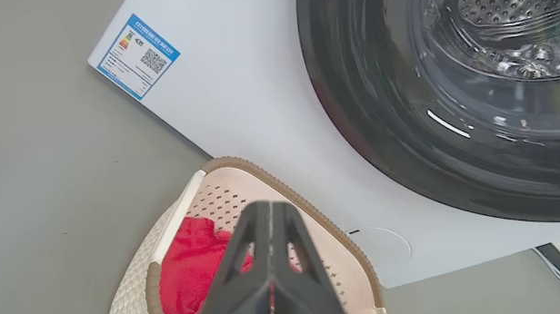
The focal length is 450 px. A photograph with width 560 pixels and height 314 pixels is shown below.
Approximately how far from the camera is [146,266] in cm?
39.6

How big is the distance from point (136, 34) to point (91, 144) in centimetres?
14.8

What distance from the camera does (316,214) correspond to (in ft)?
1.815

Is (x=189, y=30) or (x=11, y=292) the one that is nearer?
(x=11, y=292)

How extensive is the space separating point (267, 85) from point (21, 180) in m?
0.291

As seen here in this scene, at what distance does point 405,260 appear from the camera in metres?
0.709

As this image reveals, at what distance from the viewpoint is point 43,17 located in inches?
22.70

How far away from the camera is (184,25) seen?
19.32 inches

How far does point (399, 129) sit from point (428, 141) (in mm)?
36

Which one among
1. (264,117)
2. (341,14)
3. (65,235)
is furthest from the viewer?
(264,117)

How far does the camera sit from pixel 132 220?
1.770 feet

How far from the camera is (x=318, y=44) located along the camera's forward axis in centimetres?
43.5

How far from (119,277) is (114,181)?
11.6 cm

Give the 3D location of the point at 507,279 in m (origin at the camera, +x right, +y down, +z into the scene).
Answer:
(0.555, 0.302, 1.095)

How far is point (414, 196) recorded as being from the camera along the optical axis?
595 millimetres

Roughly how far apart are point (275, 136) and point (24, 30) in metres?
0.345

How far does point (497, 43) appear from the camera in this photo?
0.458m

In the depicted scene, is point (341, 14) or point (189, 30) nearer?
point (341, 14)

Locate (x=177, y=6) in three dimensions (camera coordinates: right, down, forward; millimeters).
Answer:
(-112, -163, 476)

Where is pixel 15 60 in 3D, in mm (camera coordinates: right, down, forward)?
(-322, -118, 529)

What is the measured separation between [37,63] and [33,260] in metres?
0.245

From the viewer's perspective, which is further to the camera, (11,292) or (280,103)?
(280,103)

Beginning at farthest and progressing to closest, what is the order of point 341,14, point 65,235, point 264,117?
point 264,117 > point 65,235 > point 341,14
